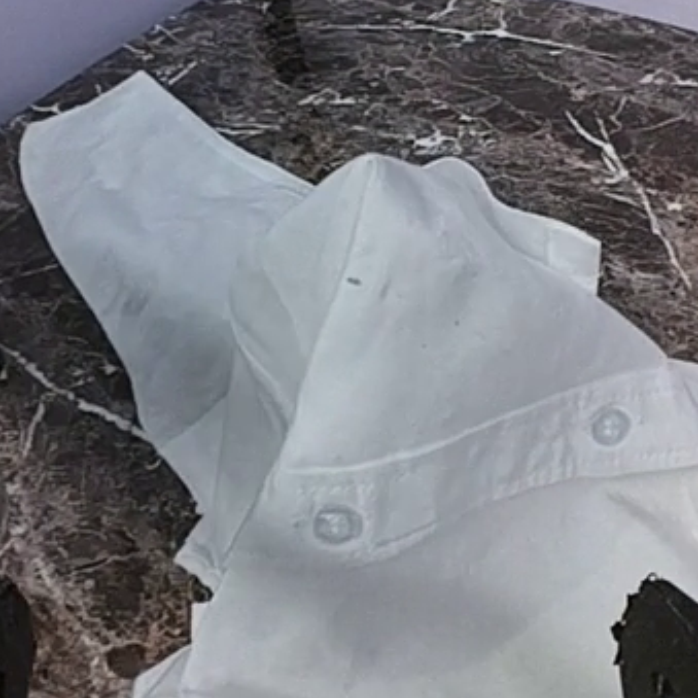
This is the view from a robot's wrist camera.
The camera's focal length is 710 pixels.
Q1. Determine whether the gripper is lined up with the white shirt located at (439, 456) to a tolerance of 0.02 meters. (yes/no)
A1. No

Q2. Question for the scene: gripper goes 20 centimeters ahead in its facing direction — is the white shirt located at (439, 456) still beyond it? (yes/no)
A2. No

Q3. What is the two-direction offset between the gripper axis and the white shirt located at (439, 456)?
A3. 0.027 meters to the right and 0.027 meters down

